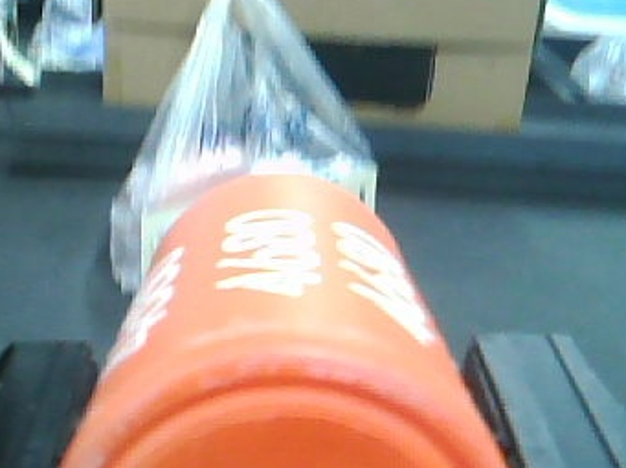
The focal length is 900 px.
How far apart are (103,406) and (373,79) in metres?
0.89

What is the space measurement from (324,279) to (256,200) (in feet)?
0.12

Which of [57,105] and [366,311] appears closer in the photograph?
[366,311]

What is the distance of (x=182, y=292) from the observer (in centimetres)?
10.7

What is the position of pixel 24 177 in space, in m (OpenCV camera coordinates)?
(-0.298, -0.058, 0.928)

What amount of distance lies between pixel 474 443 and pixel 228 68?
667 millimetres

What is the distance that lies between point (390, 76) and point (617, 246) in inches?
11.09

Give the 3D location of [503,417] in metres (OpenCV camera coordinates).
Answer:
(0.020, 0.019, 0.097)

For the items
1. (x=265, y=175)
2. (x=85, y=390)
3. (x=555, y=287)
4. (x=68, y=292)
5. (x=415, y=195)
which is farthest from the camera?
(x=415, y=195)

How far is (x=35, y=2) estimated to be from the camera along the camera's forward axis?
5.531 ft

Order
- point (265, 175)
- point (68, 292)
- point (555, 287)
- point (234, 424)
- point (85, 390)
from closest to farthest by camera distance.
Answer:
point (234, 424) < point (85, 390) < point (265, 175) < point (68, 292) < point (555, 287)

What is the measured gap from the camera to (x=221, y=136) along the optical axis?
71.2cm

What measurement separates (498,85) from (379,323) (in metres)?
0.92

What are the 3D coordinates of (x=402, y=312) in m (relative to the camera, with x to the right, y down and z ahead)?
(0.010, 0.009, 0.104)

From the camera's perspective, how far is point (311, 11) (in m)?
0.90

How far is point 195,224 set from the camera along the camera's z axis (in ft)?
0.45

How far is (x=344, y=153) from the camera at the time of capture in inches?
31.52

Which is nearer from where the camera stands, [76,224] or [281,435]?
[281,435]

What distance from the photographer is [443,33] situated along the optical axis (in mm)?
934

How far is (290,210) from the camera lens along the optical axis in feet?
0.43

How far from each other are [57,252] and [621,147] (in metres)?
0.59

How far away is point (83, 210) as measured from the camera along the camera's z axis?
866 millimetres

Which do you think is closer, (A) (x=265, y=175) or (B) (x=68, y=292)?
(A) (x=265, y=175)
